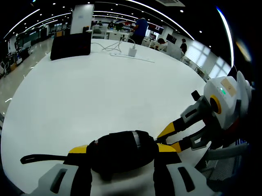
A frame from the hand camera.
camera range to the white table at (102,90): 231 mm.
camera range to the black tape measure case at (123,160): 69 mm.
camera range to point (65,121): 145 mm.
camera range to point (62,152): 106 mm.
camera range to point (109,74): 290 mm.
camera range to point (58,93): 182 mm.
